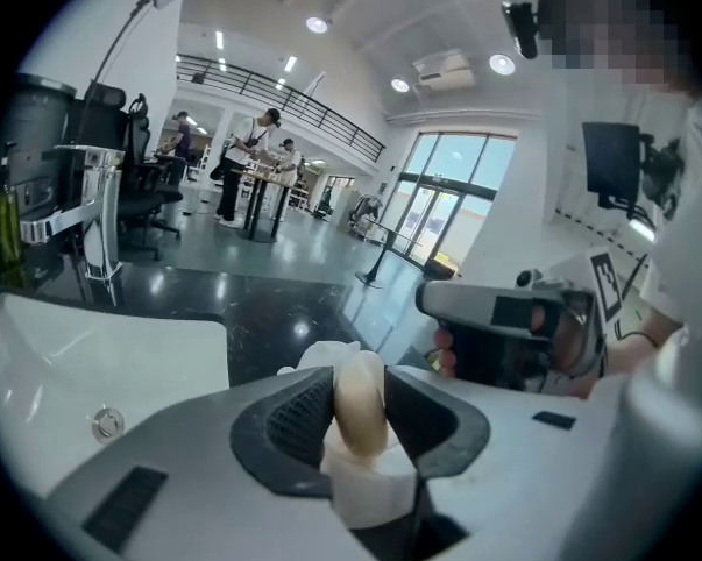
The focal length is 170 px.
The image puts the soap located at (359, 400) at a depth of 0.3 feet.
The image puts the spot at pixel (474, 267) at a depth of 10.6 feet.
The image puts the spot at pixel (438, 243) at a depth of 14.0 feet.
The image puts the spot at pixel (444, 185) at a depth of 13.4 feet.
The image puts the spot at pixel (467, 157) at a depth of 11.7 feet.
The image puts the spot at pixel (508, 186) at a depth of 8.7 feet.
